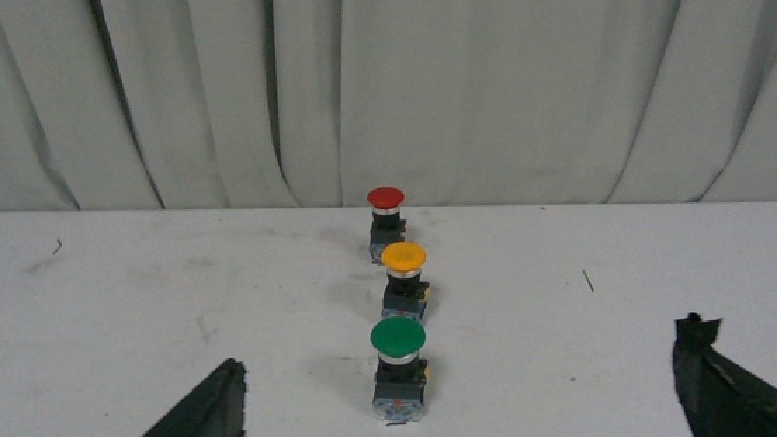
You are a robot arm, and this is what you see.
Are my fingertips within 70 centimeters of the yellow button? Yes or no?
Yes.

